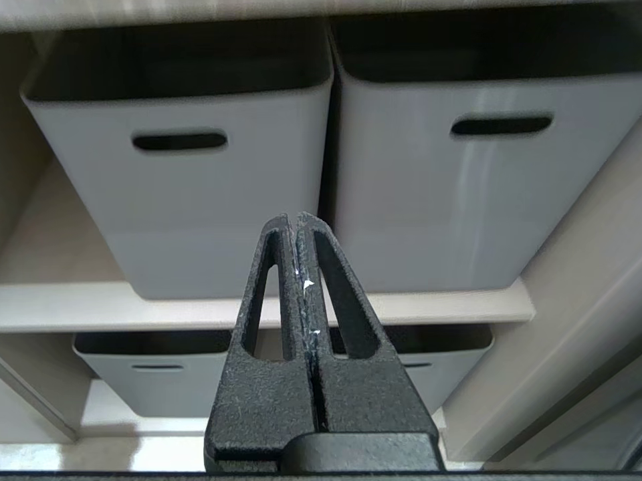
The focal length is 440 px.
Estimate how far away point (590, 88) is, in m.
0.309
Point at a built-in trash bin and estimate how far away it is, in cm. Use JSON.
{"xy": [495, 97], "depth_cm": 31.4}
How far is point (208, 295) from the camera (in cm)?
53.9
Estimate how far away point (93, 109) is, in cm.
32.1
